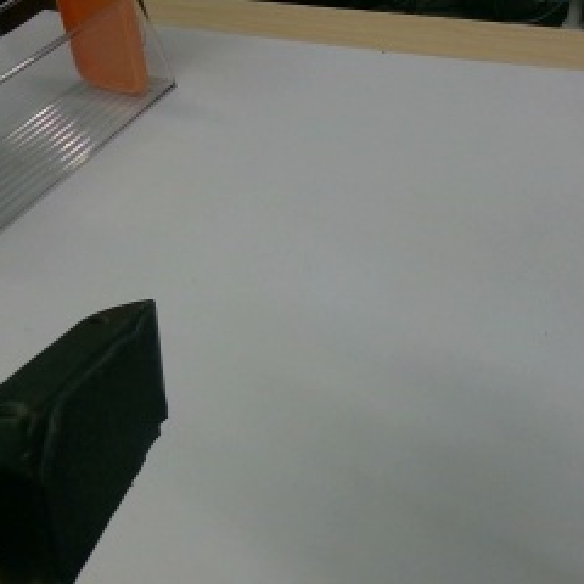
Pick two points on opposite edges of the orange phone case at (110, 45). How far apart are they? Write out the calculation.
Physical size ≈ 5.1 cm
Opposite edges: (71, 50), (141, 42)
Size in pixels = √((141 − 71)² + (50 − 42)²) = 70 px
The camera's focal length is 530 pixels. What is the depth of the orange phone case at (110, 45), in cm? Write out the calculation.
Depth = focal length × physical size / size in pixels = 530 × 5.1 / 70 = 38.6 cm
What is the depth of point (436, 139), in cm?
32.2
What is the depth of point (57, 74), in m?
0.455
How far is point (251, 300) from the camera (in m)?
0.267
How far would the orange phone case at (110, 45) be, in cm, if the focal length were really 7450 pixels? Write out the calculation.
Depth = focal length × physical size / size in pixels = 7450 × 5.1 / 70 = 542.8 cm
